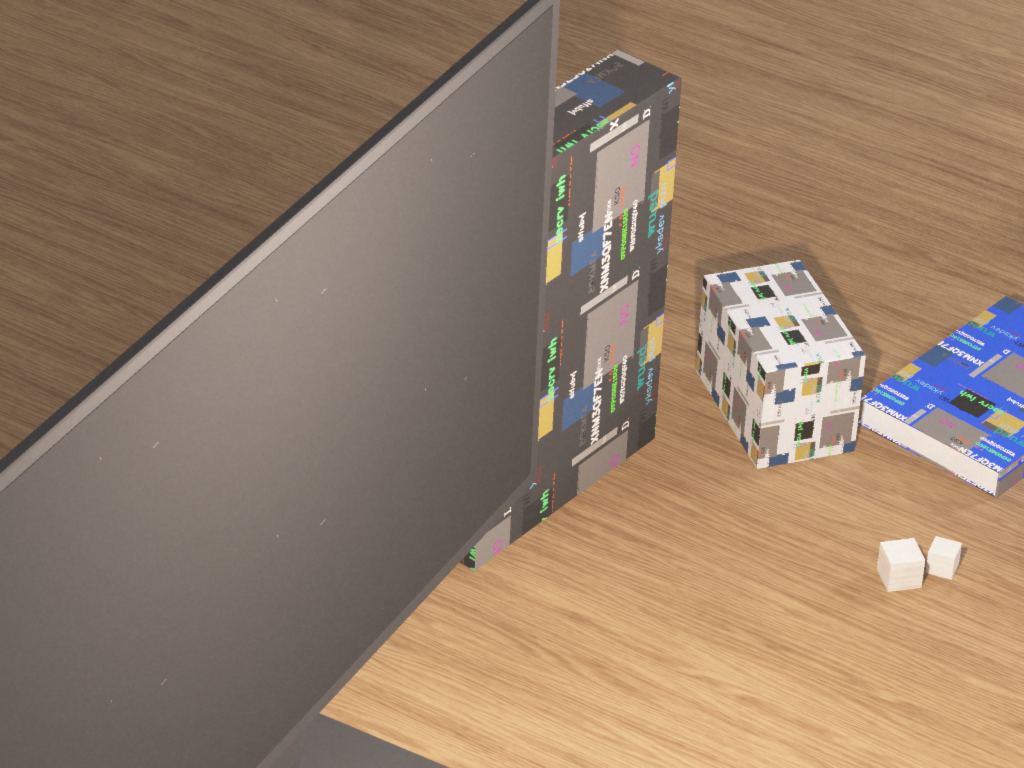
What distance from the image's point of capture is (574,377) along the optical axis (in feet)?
7.355

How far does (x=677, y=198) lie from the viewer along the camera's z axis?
102.54 inches

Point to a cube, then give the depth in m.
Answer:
[943, 557], 2.247 m

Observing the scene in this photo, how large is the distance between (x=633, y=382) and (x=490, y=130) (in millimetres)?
401

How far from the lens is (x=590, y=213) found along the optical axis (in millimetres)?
2172

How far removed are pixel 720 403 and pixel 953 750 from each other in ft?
1.191

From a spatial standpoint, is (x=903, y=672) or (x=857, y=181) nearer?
(x=903, y=672)

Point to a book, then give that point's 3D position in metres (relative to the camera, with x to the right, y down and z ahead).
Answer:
(962, 401), at (0.309, 0.012, 2.376)

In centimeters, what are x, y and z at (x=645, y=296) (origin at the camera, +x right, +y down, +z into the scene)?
(8.8, -5.7, 227.2)

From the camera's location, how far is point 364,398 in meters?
1.911

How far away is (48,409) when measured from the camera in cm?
236.7

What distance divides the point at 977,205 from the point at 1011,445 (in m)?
0.326

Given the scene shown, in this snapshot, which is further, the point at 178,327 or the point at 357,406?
the point at 357,406

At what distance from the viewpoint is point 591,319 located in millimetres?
2228

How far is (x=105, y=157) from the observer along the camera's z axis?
8.602ft

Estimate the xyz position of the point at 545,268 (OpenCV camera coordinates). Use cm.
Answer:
(2.0, -6.9, 208.1)

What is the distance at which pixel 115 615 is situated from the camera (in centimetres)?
173.2

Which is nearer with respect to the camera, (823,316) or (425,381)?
(425,381)

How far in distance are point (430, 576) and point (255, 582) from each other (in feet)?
0.758
